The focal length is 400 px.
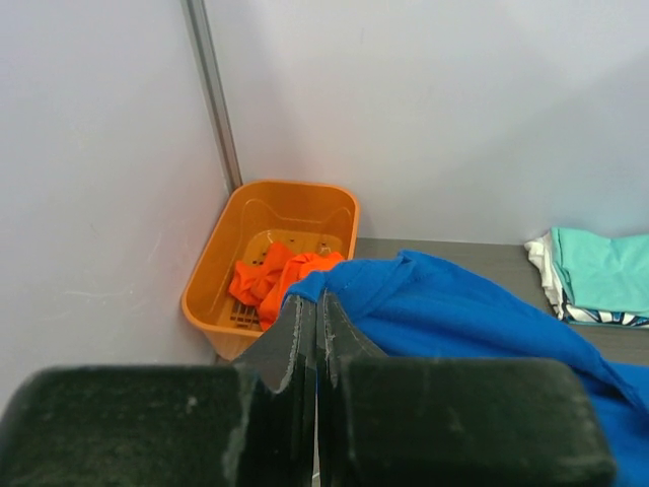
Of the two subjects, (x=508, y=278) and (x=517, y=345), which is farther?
(x=508, y=278)

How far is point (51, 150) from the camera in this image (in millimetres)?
372

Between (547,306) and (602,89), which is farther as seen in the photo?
(547,306)

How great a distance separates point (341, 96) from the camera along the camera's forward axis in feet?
2.374

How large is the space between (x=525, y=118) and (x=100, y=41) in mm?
674

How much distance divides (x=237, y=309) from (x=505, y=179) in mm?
613

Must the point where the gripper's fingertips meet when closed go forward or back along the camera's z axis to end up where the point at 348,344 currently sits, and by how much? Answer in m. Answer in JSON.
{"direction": "back", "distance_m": 0.062}

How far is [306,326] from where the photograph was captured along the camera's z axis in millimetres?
99

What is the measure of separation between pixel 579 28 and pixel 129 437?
786mm

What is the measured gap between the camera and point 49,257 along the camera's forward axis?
1.244 ft

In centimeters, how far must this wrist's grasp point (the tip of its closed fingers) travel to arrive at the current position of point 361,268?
3.3

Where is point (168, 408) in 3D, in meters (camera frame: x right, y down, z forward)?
(-0.012, 0.013, 0.031)

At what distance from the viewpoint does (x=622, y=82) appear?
2.153 ft

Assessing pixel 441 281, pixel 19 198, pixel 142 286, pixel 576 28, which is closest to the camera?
pixel 441 281

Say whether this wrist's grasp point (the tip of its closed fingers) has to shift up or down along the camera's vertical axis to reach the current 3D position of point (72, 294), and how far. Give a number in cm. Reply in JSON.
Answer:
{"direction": "down", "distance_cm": 3.3}

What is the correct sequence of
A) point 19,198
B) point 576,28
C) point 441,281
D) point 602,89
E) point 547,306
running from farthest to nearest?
point 547,306 → point 602,89 → point 576,28 → point 19,198 → point 441,281

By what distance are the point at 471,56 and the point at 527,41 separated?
86 mm

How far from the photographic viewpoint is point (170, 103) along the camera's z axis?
1.940ft

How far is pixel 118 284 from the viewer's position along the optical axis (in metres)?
0.493

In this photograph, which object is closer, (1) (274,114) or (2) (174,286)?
(2) (174,286)

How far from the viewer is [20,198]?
34.3cm

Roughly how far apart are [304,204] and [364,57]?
0.343m

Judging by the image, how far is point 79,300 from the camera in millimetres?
424

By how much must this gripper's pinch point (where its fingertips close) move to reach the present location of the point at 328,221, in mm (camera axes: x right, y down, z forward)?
(9, -73, 765)

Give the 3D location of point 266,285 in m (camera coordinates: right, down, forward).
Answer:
(-0.116, 0.078, 0.781)

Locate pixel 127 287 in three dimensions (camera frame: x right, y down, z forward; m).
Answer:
(-0.257, 0.054, 0.513)

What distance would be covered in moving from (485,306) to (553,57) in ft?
2.084
